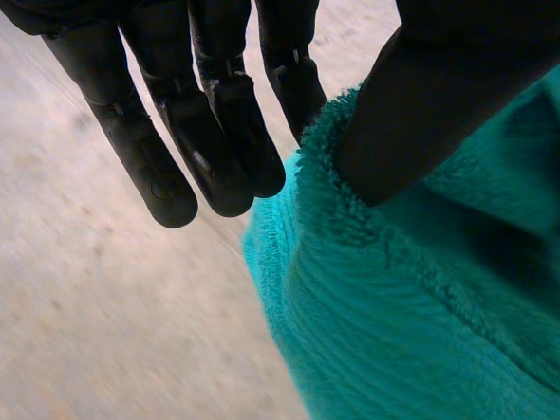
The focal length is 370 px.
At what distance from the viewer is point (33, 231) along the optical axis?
639 mm

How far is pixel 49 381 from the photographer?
52.1 cm

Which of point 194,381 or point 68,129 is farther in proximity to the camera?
point 68,129

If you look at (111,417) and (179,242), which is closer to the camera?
(111,417)

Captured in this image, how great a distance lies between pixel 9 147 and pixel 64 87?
0.578 ft

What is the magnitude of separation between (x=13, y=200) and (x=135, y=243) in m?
0.26

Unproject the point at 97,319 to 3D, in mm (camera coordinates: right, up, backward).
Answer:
(-283, -169, -564)

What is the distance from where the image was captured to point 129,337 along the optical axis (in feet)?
1.80

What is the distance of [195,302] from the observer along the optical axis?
1.876ft

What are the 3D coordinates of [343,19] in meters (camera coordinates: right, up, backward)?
(0.149, 0.453, -0.895)

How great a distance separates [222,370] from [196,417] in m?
0.07

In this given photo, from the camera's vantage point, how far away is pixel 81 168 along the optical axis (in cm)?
70.2

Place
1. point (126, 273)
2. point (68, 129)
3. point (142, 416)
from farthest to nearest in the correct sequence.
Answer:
point (68, 129) → point (126, 273) → point (142, 416)

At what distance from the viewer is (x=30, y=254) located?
2.029 feet

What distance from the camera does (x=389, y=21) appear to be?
88.8 cm

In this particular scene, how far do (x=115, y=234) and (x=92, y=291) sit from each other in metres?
0.10

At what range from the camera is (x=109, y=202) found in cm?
66.5

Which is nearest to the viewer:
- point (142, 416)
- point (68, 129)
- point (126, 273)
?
point (142, 416)

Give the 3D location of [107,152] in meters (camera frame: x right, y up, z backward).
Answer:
(-0.335, 0.112, -0.720)

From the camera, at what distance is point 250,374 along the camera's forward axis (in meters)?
0.52

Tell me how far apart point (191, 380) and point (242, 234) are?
23.7 centimetres

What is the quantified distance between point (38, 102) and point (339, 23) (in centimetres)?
69.7

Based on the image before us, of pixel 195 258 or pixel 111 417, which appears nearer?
pixel 111 417
